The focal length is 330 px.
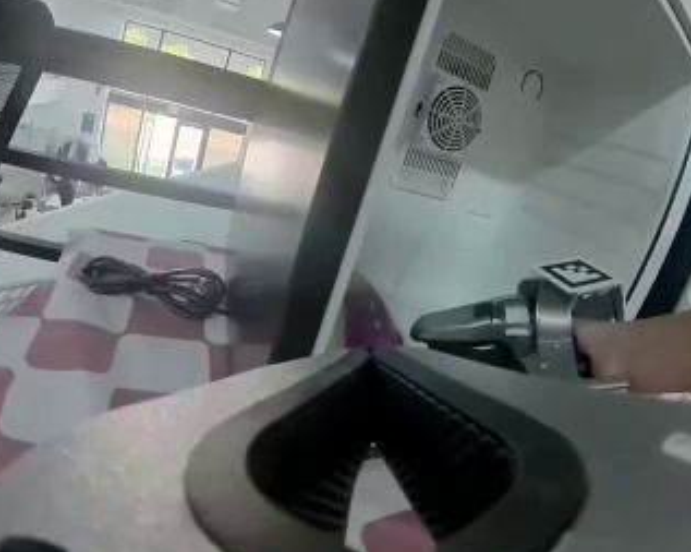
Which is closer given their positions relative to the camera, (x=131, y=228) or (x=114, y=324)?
(x=114, y=324)

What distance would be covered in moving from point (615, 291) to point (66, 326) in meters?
0.56

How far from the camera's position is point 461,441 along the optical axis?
0.260ft

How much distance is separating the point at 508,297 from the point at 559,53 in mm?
331

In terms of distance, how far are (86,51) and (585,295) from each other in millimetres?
733

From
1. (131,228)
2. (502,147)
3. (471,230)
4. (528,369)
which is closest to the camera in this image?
(528,369)

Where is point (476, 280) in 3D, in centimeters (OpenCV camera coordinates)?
(21.6, 1.3, 53.2)

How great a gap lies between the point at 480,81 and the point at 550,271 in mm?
260

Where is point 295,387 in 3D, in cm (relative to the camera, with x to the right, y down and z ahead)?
(-1.4, 3.1, 9.2)

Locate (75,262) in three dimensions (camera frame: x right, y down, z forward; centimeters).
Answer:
(-37.2, 0.1, 39.1)

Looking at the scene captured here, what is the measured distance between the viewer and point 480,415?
75mm

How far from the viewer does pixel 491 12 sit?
0.27 m

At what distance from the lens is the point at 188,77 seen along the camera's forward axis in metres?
0.46

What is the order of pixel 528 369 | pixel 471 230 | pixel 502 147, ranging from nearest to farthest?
1. pixel 528 369
2. pixel 502 147
3. pixel 471 230

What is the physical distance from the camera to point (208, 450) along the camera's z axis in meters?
0.07

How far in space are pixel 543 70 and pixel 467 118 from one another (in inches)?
6.29

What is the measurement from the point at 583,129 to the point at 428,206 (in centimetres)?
25.8

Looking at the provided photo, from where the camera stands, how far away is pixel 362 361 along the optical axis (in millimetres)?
108

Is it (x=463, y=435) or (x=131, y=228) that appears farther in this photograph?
(x=131, y=228)

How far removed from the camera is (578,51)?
0.955 feet

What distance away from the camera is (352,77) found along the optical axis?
0.393 ft

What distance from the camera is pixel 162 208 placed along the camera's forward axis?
624 mm

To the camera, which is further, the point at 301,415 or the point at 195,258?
the point at 195,258
